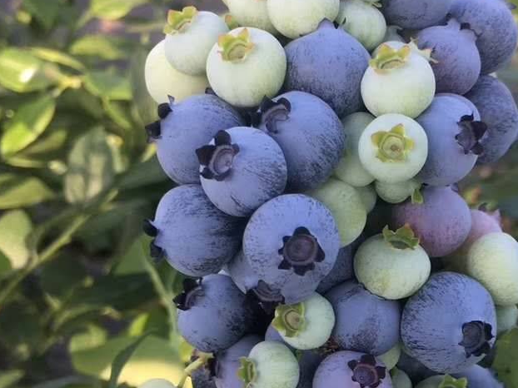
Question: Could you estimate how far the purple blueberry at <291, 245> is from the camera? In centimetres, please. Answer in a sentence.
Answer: Measured from the camera, the purple blueberry at <291, 245> is 18.9 centimetres away.

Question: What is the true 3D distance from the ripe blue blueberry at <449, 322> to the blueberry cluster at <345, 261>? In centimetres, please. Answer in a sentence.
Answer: As the crow flies, the ripe blue blueberry at <449, 322> to the blueberry cluster at <345, 261> is 2.0 centimetres.

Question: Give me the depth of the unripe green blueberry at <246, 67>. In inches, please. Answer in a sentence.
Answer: The distance between the lens and the unripe green blueberry at <246, 67> is 7.8 inches.

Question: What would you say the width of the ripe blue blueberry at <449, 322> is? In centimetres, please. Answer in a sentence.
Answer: To fit around the ripe blue blueberry at <449, 322>, the fingers should spread 1.5 centimetres.

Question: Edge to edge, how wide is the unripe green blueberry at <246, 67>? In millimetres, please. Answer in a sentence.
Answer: The width of the unripe green blueberry at <246, 67> is 12 millimetres.

